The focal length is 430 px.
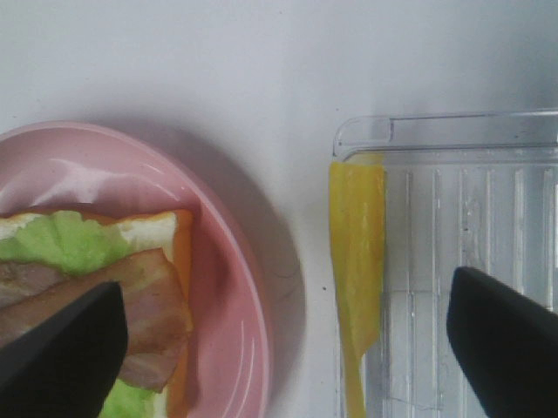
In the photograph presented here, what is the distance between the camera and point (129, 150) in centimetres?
20.7

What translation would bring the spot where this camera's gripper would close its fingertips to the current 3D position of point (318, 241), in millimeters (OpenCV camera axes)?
(18, -8, 86)

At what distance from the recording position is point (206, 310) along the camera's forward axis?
212 mm

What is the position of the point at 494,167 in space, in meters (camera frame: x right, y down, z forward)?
(0.089, -0.011, 0.181)

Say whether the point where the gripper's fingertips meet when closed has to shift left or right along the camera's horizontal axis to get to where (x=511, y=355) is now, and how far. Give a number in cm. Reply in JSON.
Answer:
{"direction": "right", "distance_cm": 4.8}

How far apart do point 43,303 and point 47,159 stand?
70mm

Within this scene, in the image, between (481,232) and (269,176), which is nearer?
(481,232)

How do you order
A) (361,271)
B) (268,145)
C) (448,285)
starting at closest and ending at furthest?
(361,271), (448,285), (268,145)

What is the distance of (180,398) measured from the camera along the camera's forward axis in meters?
0.22

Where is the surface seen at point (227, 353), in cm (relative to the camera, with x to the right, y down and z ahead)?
(-2.5, 7.8, 21.4)

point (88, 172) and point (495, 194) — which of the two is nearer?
point (495, 194)

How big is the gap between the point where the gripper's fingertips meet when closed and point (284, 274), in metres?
0.09

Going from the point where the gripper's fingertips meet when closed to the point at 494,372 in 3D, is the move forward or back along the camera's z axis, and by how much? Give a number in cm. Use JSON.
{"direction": "back", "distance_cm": 2.1}

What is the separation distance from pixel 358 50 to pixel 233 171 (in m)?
0.08

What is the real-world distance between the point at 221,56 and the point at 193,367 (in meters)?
0.15

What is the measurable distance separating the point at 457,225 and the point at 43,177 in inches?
7.93

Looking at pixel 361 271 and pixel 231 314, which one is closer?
pixel 361 271

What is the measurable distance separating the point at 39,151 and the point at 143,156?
0.06 metres

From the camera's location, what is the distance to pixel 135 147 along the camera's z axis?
0.671ft

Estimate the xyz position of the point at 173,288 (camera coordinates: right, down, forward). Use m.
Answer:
(-0.047, 0.042, 0.193)

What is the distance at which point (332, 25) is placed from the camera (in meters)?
0.20

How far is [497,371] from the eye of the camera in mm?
98

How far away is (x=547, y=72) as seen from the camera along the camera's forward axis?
17.5cm

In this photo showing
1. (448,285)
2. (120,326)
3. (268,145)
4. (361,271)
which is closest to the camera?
(120,326)

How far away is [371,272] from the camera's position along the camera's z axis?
0.594 feet

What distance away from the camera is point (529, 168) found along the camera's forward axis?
0.18 meters

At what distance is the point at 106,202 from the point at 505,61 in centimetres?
19.3
